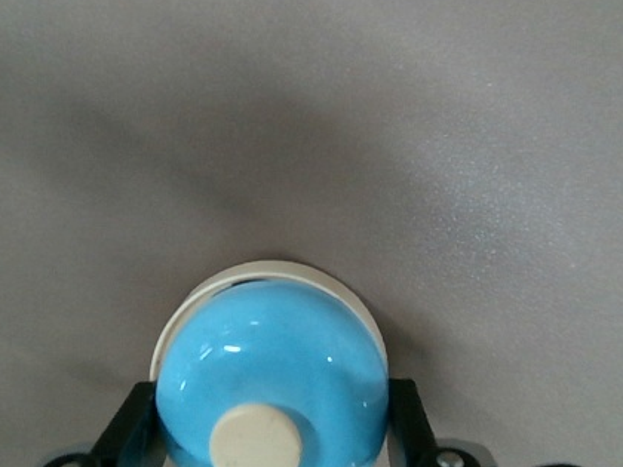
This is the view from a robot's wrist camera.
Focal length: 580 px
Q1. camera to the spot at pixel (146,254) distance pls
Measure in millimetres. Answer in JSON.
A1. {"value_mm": 165}

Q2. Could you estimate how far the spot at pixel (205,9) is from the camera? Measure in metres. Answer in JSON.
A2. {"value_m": 0.153}

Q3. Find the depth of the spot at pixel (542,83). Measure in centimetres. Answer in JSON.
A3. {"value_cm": 15.5}

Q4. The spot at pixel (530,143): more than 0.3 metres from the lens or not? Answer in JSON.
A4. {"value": false}

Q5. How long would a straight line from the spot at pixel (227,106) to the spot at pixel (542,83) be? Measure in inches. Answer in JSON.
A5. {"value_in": 3.4}

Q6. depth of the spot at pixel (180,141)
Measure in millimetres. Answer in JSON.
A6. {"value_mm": 160}

